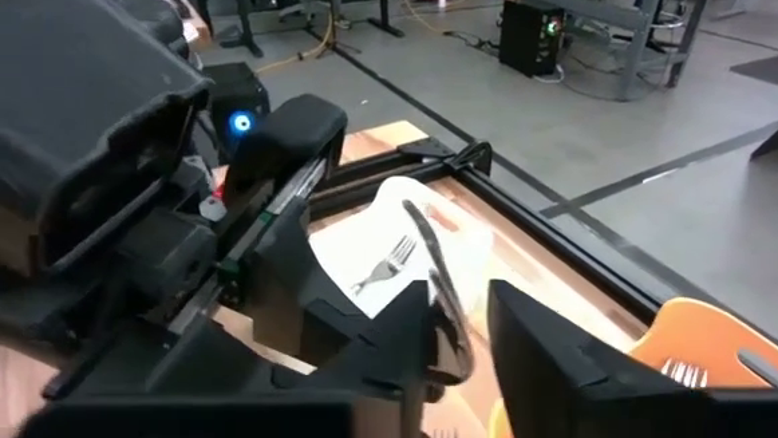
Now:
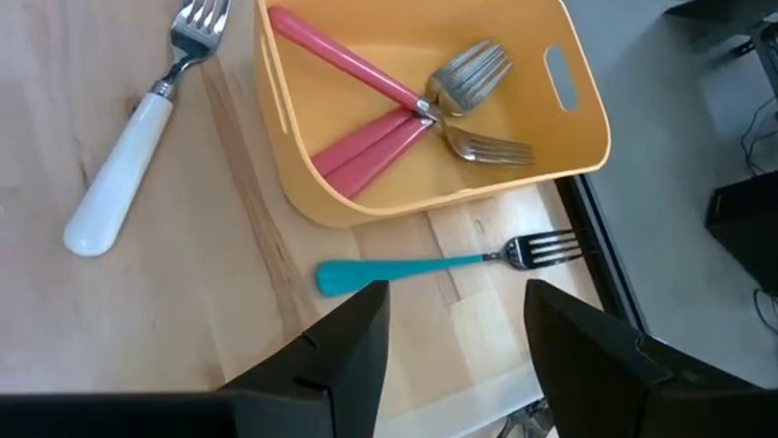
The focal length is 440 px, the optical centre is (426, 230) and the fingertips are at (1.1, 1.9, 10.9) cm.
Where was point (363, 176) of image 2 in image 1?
out of view
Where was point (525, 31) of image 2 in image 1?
[704, 347]
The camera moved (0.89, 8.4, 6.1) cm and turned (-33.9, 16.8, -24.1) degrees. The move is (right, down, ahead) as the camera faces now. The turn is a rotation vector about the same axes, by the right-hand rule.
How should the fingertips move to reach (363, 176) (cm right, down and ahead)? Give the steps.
In image 1: out of view, so can't triangulate
Depth by eye ≈ 25.3 cm
Right of the camera = (x − centre x) × depth / focal length = (363 − 426) × 25.3 / 440 = -3.6 cm
Down from the camera = (y − centre y) × depth / focal length = (176 − 230) × 25.3 / 440 = -3.1 cm
From the fingertips = (right, down, depth) − fingertips = (-3.6, -3.1, 25.3) − (1.1, 1.9, 10.9) = (-4.7, -5.0, 14.4) cm
Between the fingers? no
